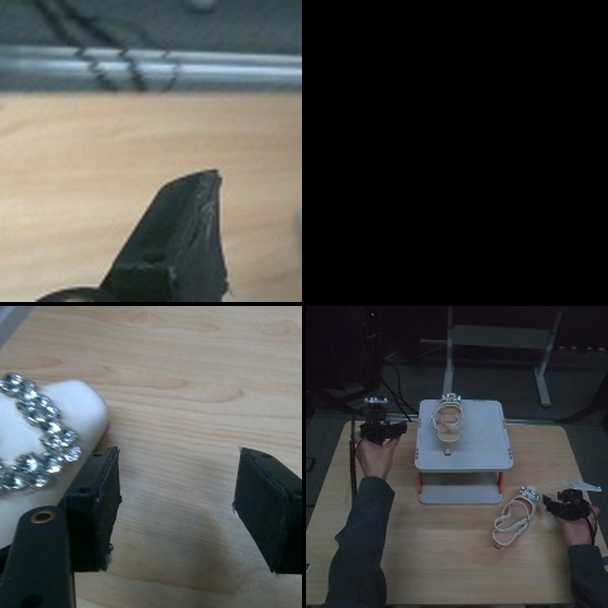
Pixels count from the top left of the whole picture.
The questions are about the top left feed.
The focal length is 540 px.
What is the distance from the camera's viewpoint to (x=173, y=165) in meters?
0.33

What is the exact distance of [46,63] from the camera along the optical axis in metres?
1.26

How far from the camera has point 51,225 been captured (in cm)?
31.1

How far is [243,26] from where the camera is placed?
134.2 cm

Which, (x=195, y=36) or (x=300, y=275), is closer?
(x=300, y=275)

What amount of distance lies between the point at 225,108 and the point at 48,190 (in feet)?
0.40

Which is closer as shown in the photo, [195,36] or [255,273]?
[255,273]

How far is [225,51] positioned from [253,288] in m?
1.06

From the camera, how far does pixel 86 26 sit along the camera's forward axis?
1337mm

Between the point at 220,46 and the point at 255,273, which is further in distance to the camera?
the point at 220,46

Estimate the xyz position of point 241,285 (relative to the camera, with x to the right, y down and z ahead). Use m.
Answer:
(0.048, 0.072, 0.285)

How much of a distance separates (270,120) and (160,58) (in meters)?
0.94

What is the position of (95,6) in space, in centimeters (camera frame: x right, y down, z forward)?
(-11.8, -33.8, 137.9)

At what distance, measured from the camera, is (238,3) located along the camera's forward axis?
4.574 ft

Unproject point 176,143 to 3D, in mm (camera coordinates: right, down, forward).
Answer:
(16, -4, 343)

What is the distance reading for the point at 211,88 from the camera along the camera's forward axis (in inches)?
47.84

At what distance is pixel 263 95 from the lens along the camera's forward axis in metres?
0.37

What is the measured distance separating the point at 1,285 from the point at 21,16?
1143 millimetres

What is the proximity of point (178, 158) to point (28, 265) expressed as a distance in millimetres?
103

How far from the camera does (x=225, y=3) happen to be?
4.567ft

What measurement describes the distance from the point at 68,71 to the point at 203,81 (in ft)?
0.93
